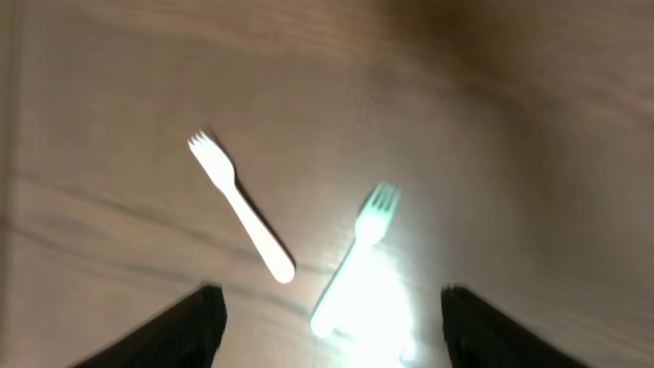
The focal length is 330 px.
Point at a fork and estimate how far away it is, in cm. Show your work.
Pixel: (217, 164)
Edge pixels: (197, 134), (291, 279)
Size in pixels = √((291 - 197)² + (279 - 134)²) = 173 px
True size ≈ 16.9 cm
Distance from the camera = focal length · true size / size in pixels = 330 · 16.9 / 173 = 32.2 cm
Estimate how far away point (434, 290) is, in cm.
29.9
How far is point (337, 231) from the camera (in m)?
0.309
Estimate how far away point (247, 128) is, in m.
0.314
